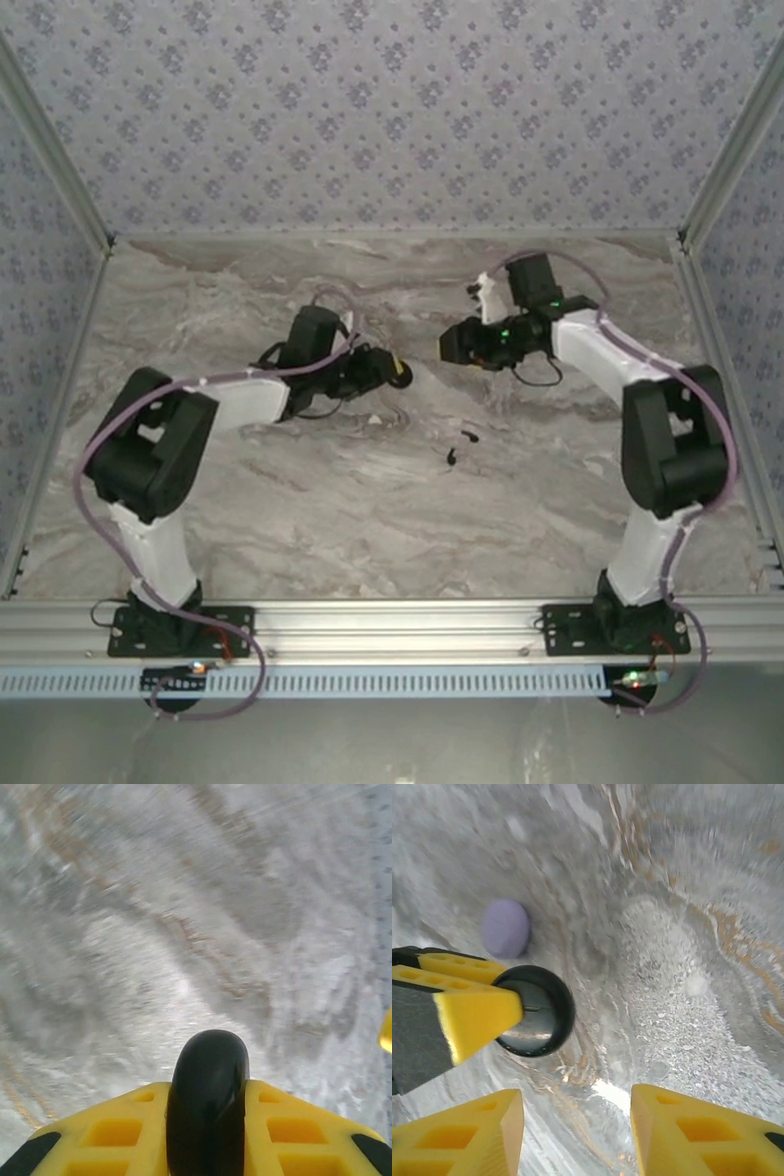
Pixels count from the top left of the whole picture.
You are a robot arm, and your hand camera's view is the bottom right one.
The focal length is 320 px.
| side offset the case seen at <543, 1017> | Left 0.015 meters. |
